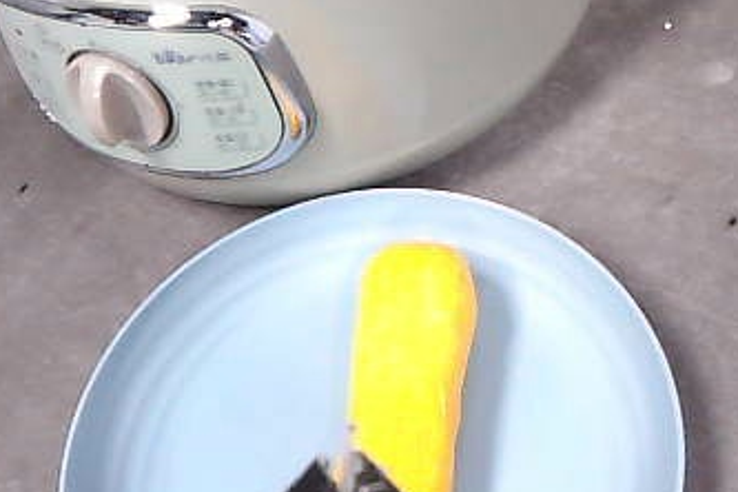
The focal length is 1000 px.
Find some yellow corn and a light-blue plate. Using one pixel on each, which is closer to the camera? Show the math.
Yellow corn: pixel (413, 375), depth ≈ 32.2 cm
Light-blue plate: pixel (196, 426), depth ≈ 35.9 cm
Compare the depths: 32.2 < 35.9
Answer: yellow corn
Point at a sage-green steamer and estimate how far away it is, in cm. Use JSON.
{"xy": [346, 27], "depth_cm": 31.9}
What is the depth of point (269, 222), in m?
0.379
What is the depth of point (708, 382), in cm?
32.9
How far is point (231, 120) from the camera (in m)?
0.339
